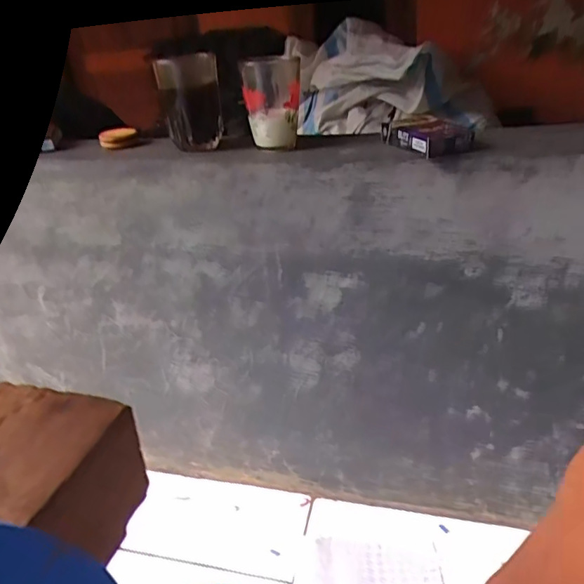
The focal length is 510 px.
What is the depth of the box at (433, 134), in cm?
53.8
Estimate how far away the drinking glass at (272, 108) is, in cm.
57.7
